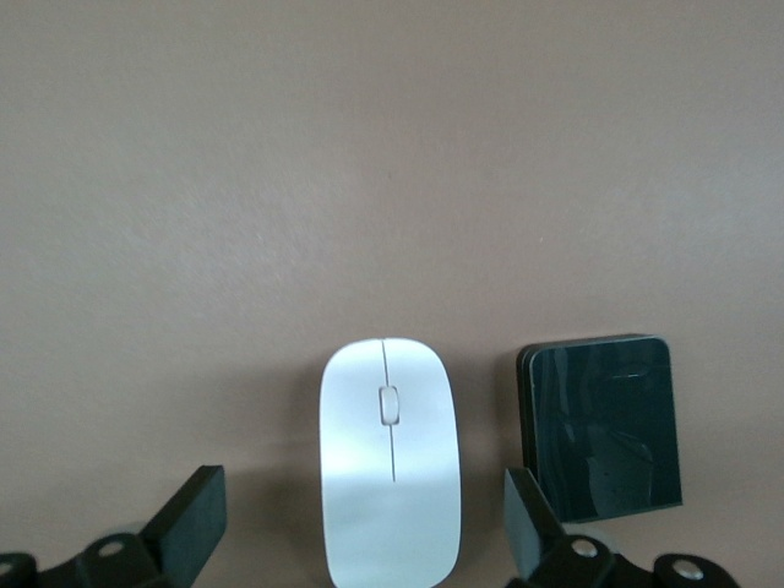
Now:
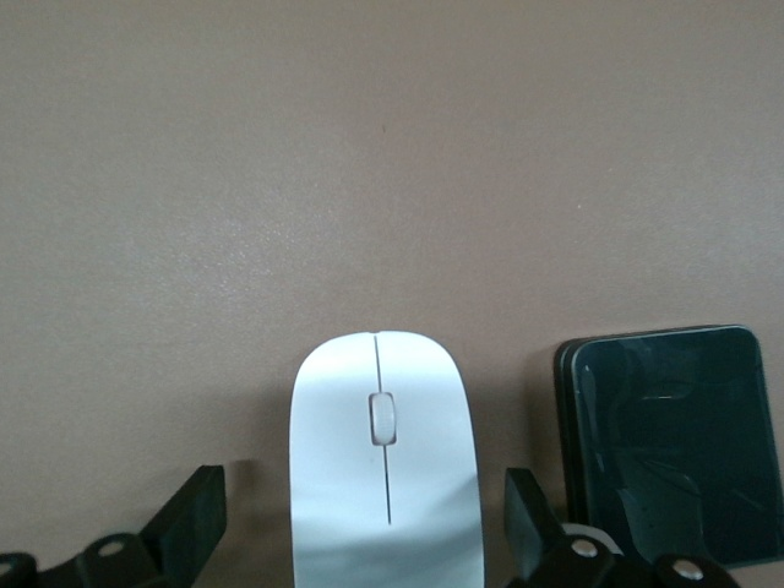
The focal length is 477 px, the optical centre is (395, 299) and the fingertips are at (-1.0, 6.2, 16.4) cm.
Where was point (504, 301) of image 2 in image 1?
[480, 314]
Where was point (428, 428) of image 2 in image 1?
[422, 412]
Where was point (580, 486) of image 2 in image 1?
[532, 455]
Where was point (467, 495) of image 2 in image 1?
[450, 459]
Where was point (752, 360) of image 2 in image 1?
[664, 363]
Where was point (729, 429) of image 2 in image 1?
[644, 413]
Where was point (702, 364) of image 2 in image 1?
[627, 365]
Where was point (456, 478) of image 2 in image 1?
[443, 447]
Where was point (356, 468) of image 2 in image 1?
[368, 440]
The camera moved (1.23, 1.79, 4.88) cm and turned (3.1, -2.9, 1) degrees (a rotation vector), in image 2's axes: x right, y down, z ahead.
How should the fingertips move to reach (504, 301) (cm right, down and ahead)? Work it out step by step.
Match in image 1: (480, 314)
Lens distortion: small
Without the rotation = (480, 314) rotated by (-3.1, 2.9, -1) degrees = (506, 338)
Shift in y = 338 − 301 = 37 px
Pixels from centre = 338 − 299 = 39 px
Depth = (focal length × move down − pixels from centre × move ahead) ÷ shift = (477 × 1.79 − 39 × 4.88) ÷ 37 = (853.83 − 190.32) ÷ 37 = 663.51 ÷ 37 = 17.9 cm
Right of the camera = (x − centre x) × depth ÷ focal length = (504 − 395) × 17.9 ÷ 477 = 4.1 cm
Down from the camera = (y − centre y) × depth ÷ focal length = (301 − 299) × 17.9 ÷ 477 = 0.1 cm
From the fingertips = (right, down, depth) − fingertips = (4.1, 0.1, 17.9) − (-1.0, 6.2, 16.4) = (5.1, -6.1, 1.5) cm
If I closed now, would that point be between the fingertips? no
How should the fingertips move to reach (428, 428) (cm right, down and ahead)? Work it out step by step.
Match in image 1: (422, 412)
Lens distortion: small
Without the rotation = (422, 412) rotated by (-3.1, 2.9, -1) degrees = (449, 439)
Shift in x = 449 − 428 = 21 px
Pixels from centre = 449 − 395 = 54 px
Depth = (focal length × move right − pixels from centre × move ahead) ÷ shift = (477 × 1.23 − 54 × 4.88) ÷ 21 = (586.71 − 263.52) ÷ 21 = 323.19 ÷ 21 = 15.4 cm
Right of the camera = (x − centre x) × depth ÷ focal length = (428 − 395) × 15.4 ÷ 477 = 1.1 cm
Down from the camera = (y − centre y) × depth ÷ focal length = (428 − 299) × 15.4 ÷ 477 = 4.2 cm
From the fingertips = (right, down, depth) − fingertips = (1.1, 4.2, 15.4) − (-1.0, 6.2, 16.4) = (2.1, -2.0, -1.0) cm
If I closed now, would that point be between the fingertips? no
